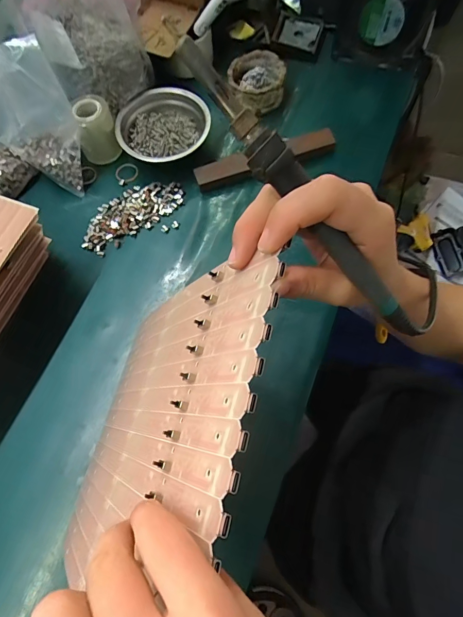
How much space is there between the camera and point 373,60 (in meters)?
0.59

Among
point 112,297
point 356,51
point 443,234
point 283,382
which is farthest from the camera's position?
point 443,234

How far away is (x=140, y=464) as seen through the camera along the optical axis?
22.2 centimetres

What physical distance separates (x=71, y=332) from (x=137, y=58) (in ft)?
1.28

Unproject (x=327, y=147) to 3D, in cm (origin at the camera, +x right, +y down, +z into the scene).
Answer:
(13.0, -21.6, 51.8)

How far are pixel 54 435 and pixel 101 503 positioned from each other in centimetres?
17.5

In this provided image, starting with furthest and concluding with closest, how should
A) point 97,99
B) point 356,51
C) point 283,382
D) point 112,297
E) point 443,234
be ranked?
point 443,234
point 356,51
point 97,99
point 112,297
point 283,382

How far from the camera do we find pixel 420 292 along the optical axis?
28.2 cm

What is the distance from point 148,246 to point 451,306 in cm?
35.8

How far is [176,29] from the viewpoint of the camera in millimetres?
613

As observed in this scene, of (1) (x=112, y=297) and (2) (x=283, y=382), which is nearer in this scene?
(2) (x=283, y=382)

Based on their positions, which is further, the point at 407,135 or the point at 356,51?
the point at 407,135

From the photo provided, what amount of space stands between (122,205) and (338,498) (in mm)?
485

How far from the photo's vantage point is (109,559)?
128mm

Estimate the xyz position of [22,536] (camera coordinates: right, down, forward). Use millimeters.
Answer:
(-224, 246, 353)

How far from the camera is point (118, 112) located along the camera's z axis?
563 mm

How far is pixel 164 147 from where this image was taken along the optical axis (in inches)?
21.03

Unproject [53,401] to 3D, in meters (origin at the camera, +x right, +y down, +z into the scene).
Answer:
(-0.213, 0.113, 0.412)

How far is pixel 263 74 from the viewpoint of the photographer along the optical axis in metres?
0.57

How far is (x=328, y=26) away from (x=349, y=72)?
3.60 inches

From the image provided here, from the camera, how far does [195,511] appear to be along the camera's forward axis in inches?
5.99

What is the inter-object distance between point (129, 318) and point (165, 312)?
14.5 cm
